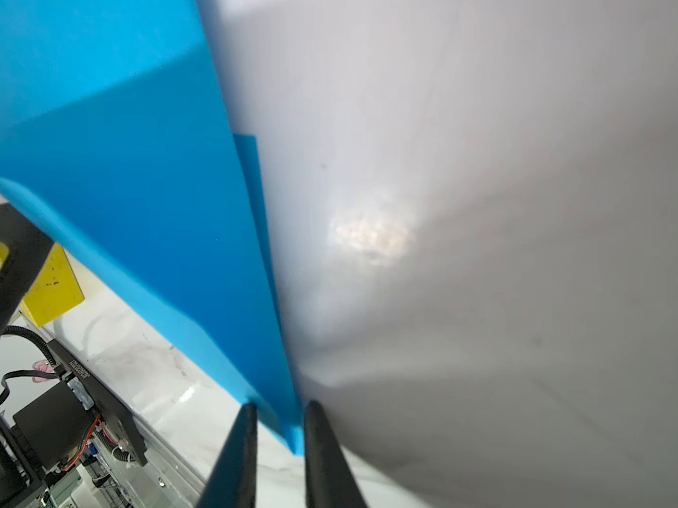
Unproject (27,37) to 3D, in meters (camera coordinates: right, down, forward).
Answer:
(-0.059, -0.039, 0.050)

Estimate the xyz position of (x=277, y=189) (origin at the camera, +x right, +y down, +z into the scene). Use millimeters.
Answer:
(-13, -13, 65)

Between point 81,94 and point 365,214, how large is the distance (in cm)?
5.7

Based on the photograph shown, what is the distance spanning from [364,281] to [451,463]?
0.043m

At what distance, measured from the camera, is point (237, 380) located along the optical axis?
0.085 m

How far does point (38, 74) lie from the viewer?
0.170ft

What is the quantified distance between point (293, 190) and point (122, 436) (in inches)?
13.75

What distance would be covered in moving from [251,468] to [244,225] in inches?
2.10

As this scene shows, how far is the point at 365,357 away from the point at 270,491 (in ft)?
0.365

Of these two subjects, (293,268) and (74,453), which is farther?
(74,453)

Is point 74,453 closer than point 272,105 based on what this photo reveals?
No

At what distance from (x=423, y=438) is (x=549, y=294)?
4.5 cm

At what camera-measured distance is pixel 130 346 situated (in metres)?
0.177

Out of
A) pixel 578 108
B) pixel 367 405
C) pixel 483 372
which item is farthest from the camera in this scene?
pixel 367 405

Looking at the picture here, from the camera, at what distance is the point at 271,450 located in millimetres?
127

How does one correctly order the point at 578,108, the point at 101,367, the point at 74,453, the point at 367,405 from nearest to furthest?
the point at 578,108, the point at 367,405, the point at 101,367, the point at 74,453

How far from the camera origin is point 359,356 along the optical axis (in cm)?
7.8

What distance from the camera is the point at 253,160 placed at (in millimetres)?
62

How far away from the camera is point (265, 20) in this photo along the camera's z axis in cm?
4.8

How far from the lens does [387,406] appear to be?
0.081m

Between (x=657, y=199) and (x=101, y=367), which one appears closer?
(x=657, y=199)

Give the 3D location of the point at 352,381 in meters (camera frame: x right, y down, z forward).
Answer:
(0.002, 0.029, 0.083)

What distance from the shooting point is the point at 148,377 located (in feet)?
0.599
